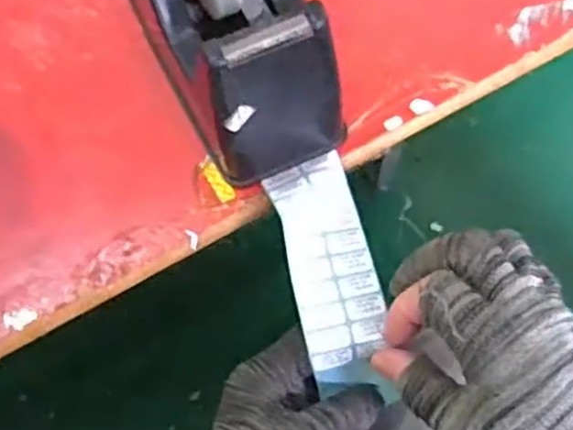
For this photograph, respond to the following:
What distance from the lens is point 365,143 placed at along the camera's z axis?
0.400 meters

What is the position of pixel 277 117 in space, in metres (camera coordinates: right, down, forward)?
(-0.003, -0.046, 0.364)

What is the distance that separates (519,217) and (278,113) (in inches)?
39.03

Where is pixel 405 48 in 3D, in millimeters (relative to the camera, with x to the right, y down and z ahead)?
(69, -94, 426)

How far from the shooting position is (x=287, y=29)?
31.9 centimetres

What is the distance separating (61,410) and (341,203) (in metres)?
0.242

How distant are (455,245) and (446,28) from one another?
0.153 meters

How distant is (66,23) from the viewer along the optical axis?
0.438 m

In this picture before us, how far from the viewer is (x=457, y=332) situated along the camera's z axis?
30.9 centimetres

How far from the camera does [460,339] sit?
1.008 feet

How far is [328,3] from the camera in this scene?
44.0cm

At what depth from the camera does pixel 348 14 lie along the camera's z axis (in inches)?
17.17

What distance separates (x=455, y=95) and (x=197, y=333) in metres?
0.244

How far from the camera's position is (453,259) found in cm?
33.3

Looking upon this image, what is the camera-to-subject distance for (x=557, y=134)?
4.122 ft

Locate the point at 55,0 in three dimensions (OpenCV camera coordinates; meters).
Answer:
(-0.130, -0.120, 0.443)
